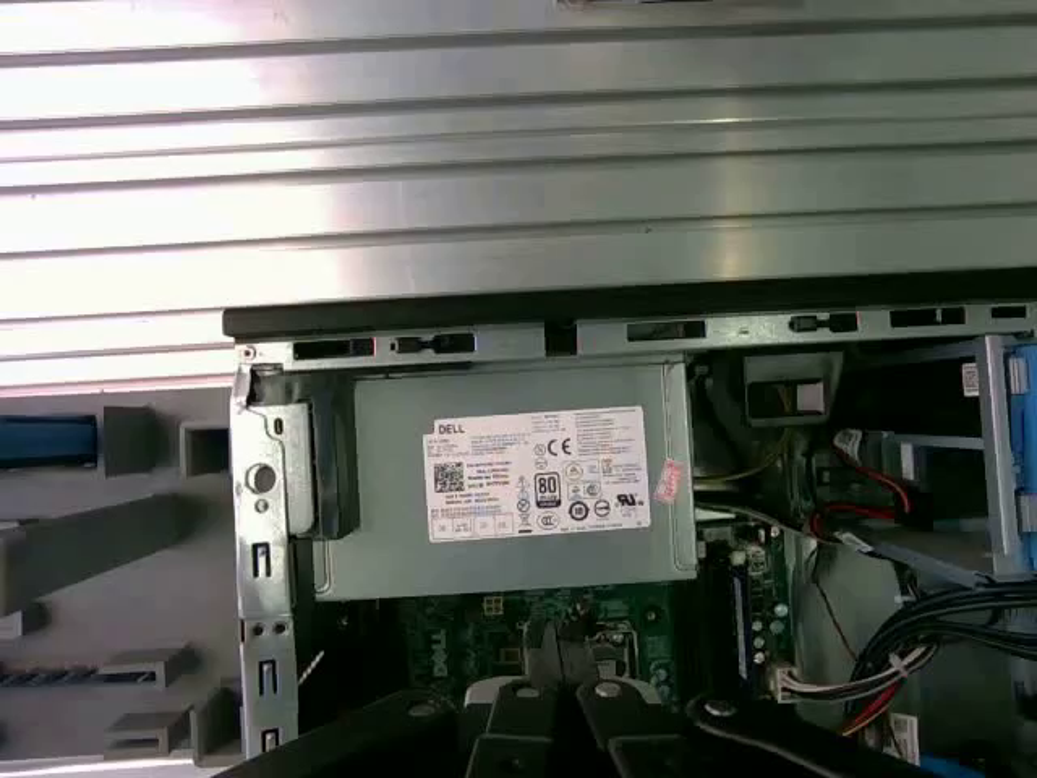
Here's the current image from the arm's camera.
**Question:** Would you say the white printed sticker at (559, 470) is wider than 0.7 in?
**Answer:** Yes.

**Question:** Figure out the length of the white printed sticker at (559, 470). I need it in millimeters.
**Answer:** Roughly 76 mm.

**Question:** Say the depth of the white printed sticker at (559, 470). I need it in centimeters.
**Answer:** I'd say 22.4 cm.

